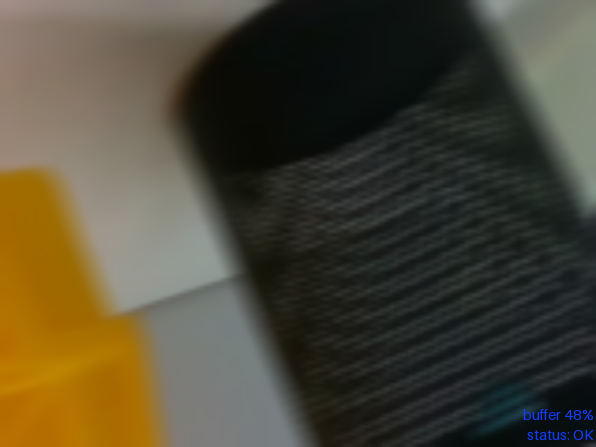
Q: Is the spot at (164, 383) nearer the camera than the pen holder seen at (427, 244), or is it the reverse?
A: Looks like the pen holder seen at (427, 244).
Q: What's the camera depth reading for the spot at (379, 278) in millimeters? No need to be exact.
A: I'd say 160 millimetres.
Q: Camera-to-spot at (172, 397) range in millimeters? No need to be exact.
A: It's about 360 millimetres away.
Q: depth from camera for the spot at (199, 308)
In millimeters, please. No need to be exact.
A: The camera is 376 millimetres from the spot at (199, 308).
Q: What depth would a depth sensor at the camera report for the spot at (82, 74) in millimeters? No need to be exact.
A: Approximately 168 millimetres.
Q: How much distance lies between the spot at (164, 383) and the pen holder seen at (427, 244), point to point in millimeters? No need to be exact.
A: Around 229 millimetres.
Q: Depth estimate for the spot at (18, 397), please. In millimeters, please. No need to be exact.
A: Estimated at 116 millimetres.
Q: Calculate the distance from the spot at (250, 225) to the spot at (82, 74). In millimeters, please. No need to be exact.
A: ~46 millimetres
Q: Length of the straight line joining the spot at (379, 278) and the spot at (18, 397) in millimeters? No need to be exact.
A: ~71 millimetres
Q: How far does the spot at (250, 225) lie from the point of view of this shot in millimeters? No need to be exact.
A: Its depth is about 176 millimetres.
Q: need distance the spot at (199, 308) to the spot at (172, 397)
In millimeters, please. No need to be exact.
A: Estimated: 41 millimetres.
